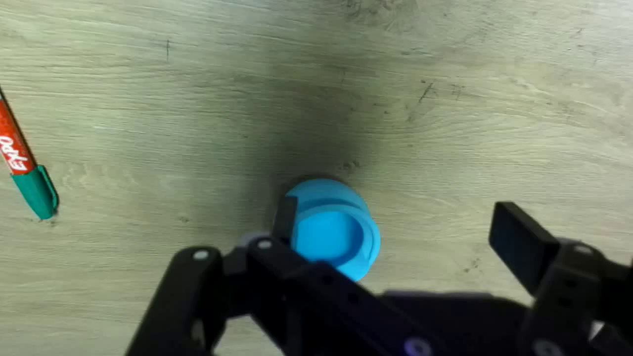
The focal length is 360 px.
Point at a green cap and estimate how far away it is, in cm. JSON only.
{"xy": [33, 183], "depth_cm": 32.0}
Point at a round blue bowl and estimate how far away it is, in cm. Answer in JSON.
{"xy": [335, 238], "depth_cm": 37.2}
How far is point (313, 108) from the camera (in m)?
0.34
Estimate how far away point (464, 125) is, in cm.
37.7
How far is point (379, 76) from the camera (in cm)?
33.7
